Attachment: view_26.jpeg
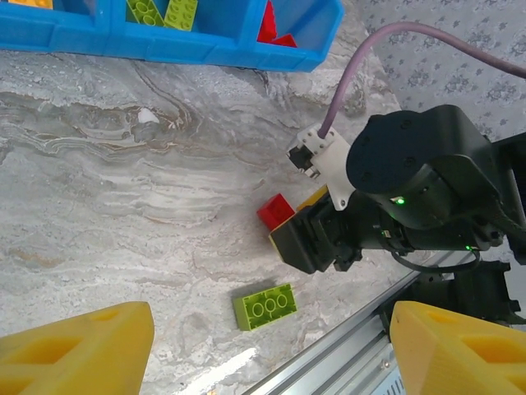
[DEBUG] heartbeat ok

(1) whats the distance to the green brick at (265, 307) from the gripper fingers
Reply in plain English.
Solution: From the fingertips, the distance to the green brick at (265, 307) comes to 241 millimetres.
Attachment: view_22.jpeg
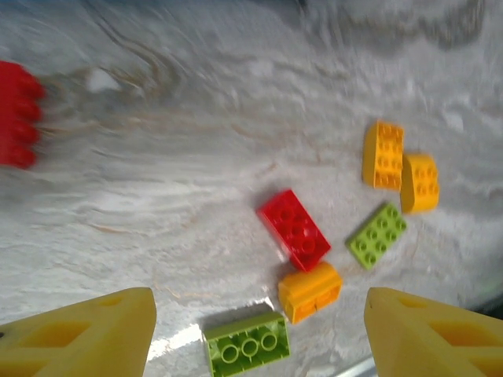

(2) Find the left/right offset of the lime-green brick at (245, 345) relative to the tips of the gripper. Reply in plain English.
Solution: Measured left/right from the fingertips, the lime-green brick at (245, 345) sits 10 millimetres left.
